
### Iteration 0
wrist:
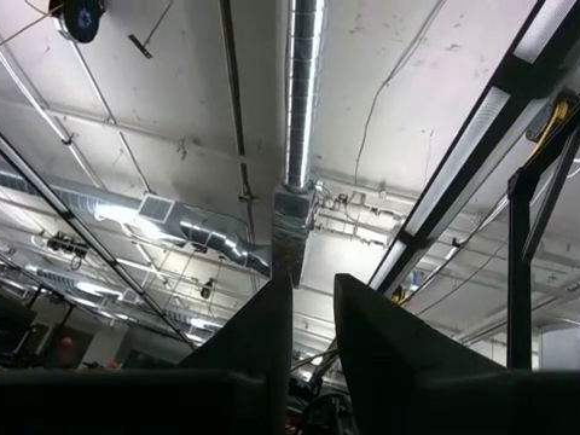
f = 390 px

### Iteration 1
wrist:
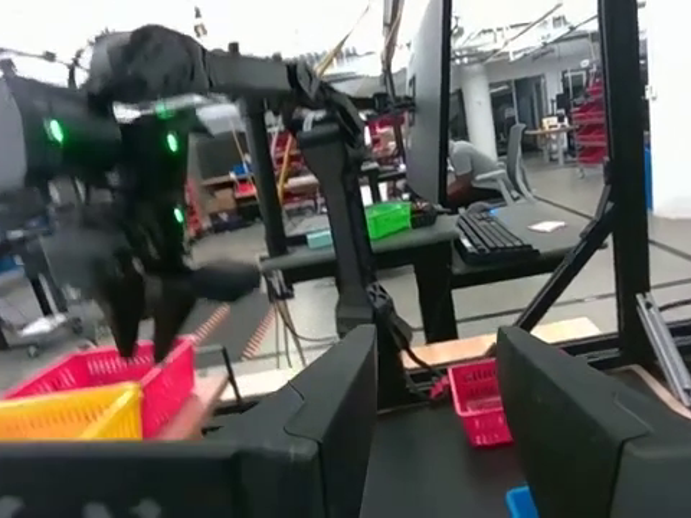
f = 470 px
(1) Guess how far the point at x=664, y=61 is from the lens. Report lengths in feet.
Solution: 11.0 ft from the camera.
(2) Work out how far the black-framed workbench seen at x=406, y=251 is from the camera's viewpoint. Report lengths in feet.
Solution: Approximately 3.5 ft.
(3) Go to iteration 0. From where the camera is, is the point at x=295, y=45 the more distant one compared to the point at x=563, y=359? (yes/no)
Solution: No
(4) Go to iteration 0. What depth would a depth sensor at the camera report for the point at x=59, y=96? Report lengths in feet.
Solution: 9.1 ft from the camera.
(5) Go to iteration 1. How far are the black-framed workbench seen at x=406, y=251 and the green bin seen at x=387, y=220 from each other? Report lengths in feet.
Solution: I get 0.3 ft.
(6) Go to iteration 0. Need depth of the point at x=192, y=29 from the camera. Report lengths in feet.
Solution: Around 6.9 ft.
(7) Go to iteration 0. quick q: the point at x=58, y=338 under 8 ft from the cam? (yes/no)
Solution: No
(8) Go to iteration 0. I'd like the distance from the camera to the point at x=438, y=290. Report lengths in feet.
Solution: The point at x=438, y=290 sits about 12.3 ft away.
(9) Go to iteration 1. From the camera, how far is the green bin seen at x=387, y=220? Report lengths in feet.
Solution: Depth: 3.7 ft.
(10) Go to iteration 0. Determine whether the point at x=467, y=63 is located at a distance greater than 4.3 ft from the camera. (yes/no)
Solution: Yes
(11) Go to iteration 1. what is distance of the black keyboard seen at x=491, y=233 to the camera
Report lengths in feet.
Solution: Looks like 3.7 ft.
